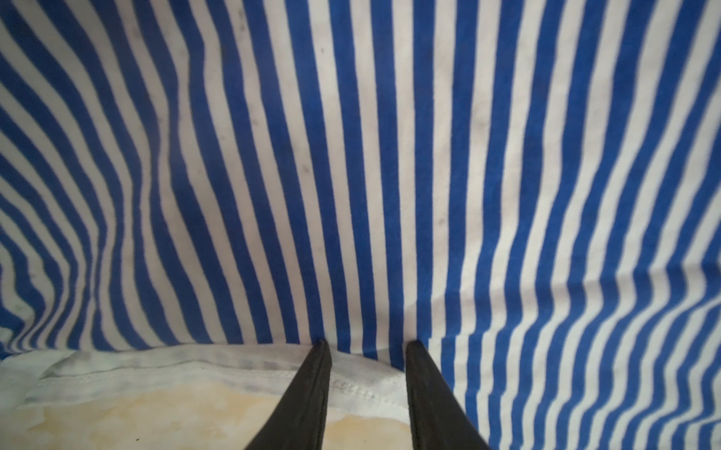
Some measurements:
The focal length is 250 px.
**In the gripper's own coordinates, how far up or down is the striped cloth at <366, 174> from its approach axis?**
64 millimetres up

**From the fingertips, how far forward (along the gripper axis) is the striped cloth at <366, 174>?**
13 millimetres

